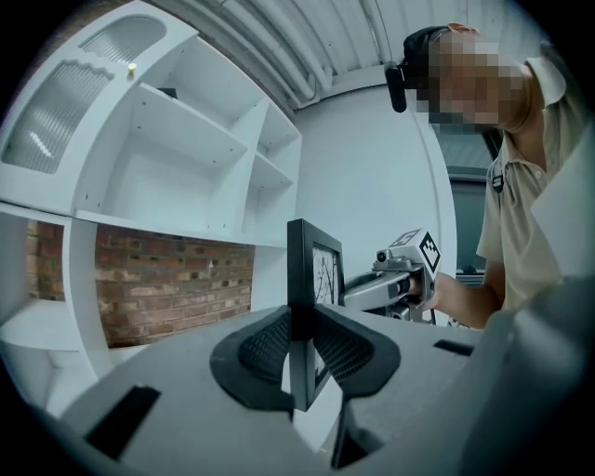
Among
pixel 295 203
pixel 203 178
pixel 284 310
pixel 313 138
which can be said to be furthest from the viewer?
pixel 313 138

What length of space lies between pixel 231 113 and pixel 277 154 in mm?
348

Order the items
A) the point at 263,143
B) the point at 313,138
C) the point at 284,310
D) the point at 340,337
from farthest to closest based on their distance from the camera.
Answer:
the point at 313,138, the point at 263,143, the point at 284,310, the point at 340,337

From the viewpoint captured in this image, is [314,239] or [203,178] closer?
[314,239]

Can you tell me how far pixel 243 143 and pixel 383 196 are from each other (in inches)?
32.39

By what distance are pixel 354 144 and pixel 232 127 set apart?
2.768 feet

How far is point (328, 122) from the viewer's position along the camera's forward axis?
104.3 centimetres

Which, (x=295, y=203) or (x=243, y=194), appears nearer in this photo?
(x=243, y=194)

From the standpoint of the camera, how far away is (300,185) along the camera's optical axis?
1.12 metres

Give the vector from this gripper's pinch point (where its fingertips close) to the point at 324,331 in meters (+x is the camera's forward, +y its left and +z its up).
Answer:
(-0.027, -0.009, -0.011)

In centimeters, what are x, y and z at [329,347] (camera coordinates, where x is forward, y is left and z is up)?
(7.7, -2.0, -7.2)

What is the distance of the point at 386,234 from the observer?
2.539 feet

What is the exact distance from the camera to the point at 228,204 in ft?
1.47

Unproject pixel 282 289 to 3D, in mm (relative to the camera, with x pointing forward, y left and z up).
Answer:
(668, 85, -263)

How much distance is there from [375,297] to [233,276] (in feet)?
2.55

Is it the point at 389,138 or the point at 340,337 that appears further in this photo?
the point at 389,138

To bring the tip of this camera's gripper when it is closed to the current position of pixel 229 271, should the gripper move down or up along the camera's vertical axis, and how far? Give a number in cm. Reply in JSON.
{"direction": "down", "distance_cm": 14.0}

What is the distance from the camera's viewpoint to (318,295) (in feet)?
0.38

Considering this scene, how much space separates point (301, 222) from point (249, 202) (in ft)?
2.32

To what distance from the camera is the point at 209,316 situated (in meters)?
0.61

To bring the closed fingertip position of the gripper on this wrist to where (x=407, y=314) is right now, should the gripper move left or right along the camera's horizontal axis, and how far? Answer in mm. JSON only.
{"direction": "right", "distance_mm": 158}

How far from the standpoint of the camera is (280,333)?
0.268 ft

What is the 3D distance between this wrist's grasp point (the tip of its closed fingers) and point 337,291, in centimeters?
5.8

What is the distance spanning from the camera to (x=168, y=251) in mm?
462

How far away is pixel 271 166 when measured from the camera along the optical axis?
54.7 centimetres

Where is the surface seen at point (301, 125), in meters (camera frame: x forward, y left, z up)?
(1.201, -0.023, 1.128)

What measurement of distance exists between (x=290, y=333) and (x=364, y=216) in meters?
0.89
